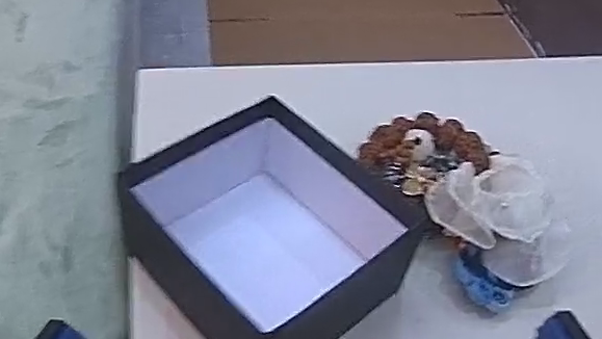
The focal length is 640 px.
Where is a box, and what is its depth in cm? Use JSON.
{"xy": [257, 223], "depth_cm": 37.0}
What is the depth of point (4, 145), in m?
0.40
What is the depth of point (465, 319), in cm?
33.7
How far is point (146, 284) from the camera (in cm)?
33.1
